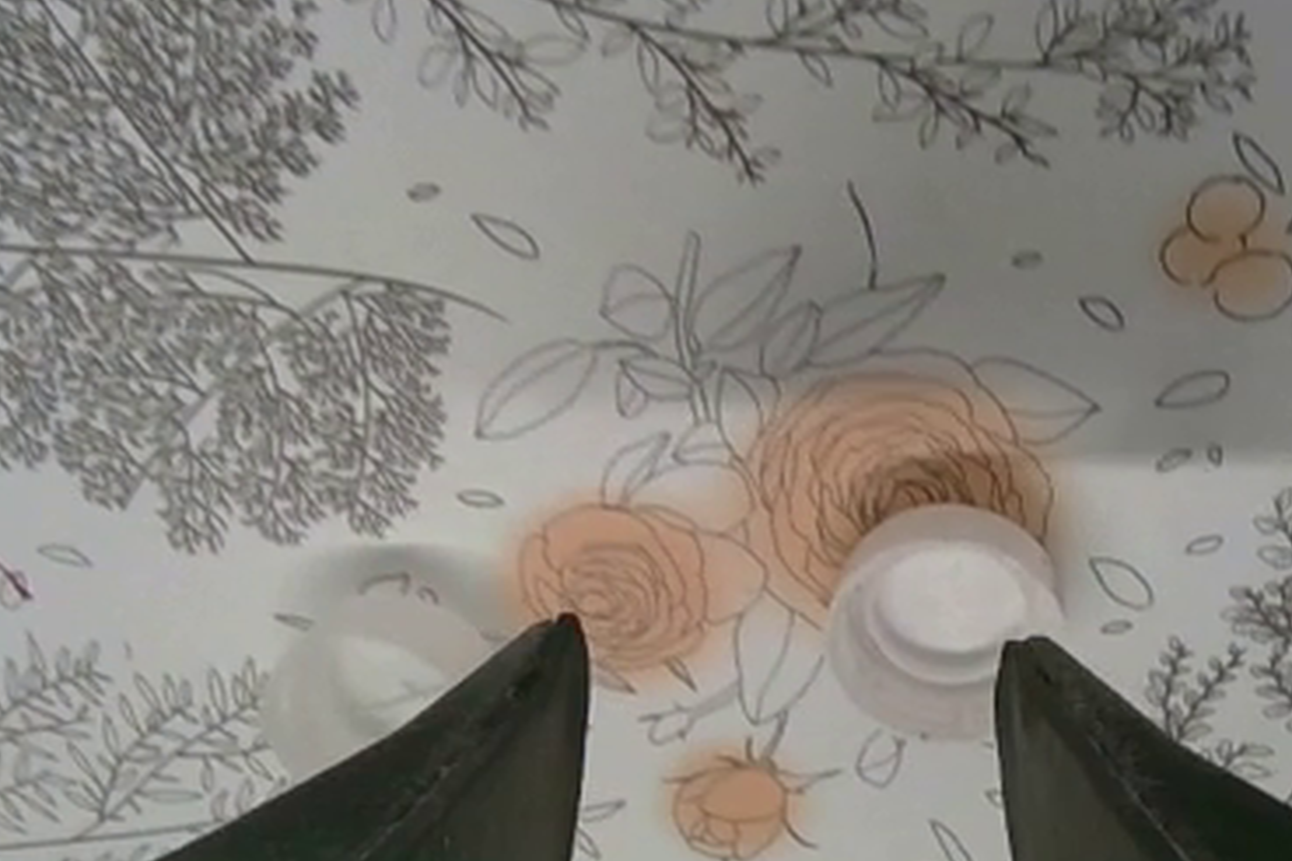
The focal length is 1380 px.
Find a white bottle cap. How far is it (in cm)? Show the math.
Position in the image: (950, 582)
Edges: (872, 717), (1004, 519)
Span in the image = sqrt((1004 - 872)^2 + (717 - 519)^2) = 238 px
Real span ≈ 3.1 cm
Distance from the camera = focal length * real span / span in the image = 1380 * 3.1 / 238 = 18.0 cm
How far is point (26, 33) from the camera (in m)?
0.165
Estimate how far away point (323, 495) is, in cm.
18.9
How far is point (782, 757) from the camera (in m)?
0.199
